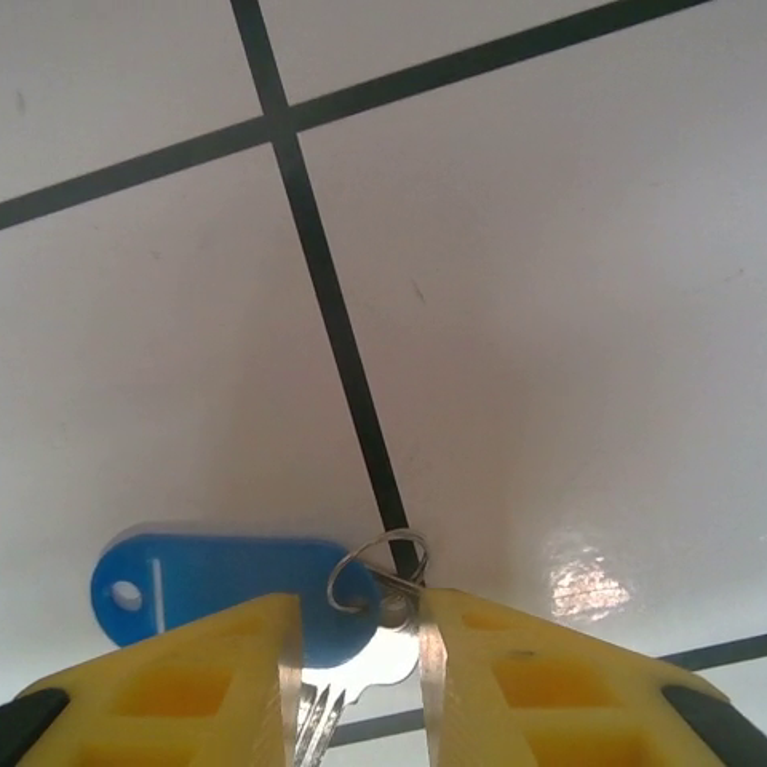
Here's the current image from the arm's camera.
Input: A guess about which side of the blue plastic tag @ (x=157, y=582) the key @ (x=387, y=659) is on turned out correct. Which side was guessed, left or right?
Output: right
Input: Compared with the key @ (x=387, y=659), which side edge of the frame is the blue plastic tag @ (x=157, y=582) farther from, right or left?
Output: right
